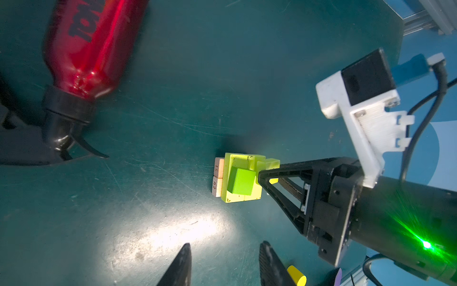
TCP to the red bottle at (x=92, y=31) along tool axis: 3.1 inches.
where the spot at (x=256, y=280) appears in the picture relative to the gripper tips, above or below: Below.
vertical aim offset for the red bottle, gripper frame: 4.4 inches up.
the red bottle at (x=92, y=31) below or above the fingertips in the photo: Above.
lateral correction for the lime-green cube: 0.9 inches right.
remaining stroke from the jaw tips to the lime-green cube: 4.2 inches.
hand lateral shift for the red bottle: 3.6 inches left.
